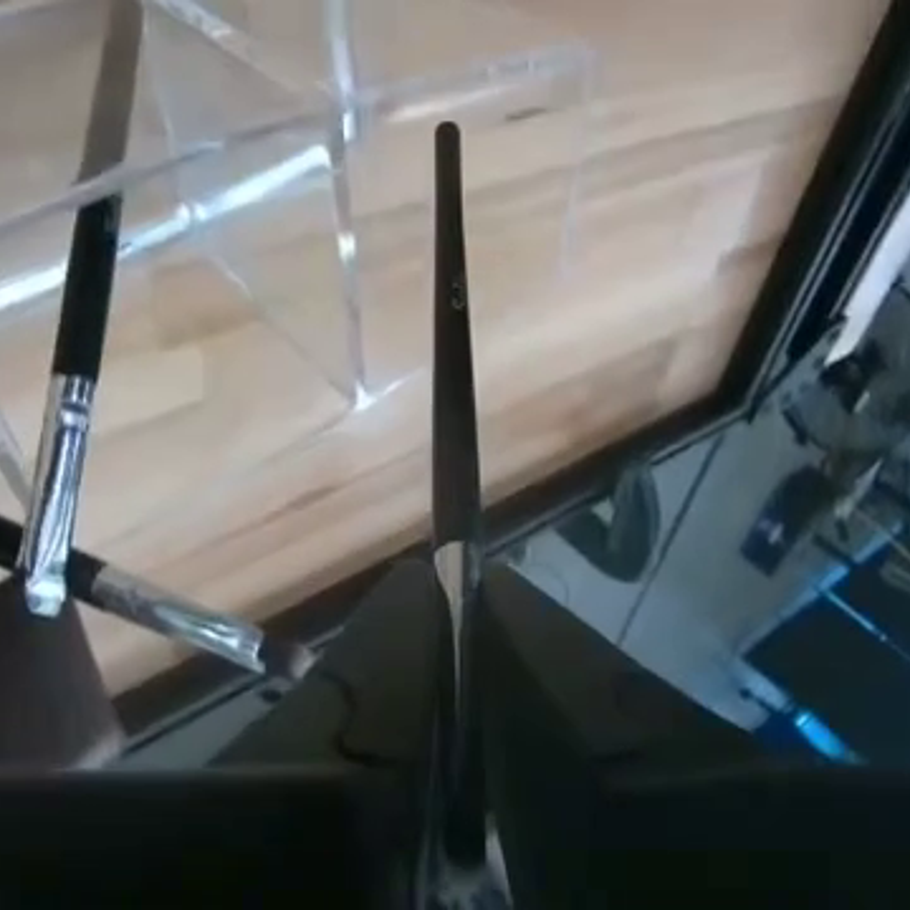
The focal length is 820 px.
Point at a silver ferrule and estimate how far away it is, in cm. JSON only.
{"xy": [66, 420], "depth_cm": 12.6}
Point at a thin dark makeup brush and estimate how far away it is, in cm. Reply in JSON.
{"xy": [461, 582], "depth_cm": 9.9}
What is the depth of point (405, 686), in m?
0.071
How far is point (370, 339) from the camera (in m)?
0.285
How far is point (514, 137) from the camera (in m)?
0.263
